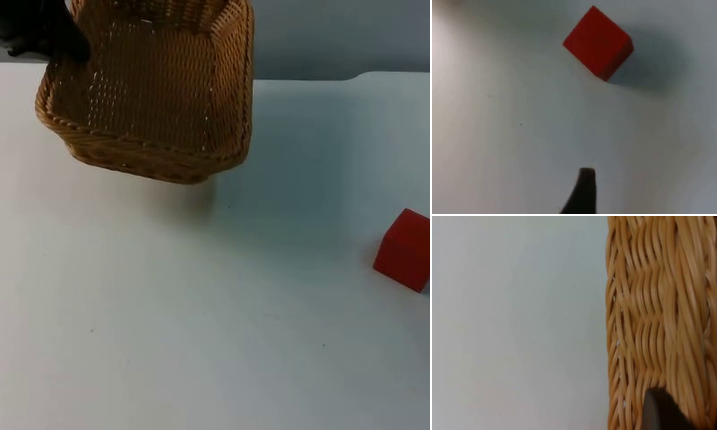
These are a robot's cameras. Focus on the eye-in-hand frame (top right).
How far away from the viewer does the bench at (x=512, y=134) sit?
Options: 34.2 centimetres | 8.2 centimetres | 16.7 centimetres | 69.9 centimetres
34.2 centimetres
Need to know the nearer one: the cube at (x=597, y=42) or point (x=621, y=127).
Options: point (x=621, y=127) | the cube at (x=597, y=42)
the cube at (x=597, y=42)
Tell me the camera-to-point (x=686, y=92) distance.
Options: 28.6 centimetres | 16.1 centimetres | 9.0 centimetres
28.6 centimetres
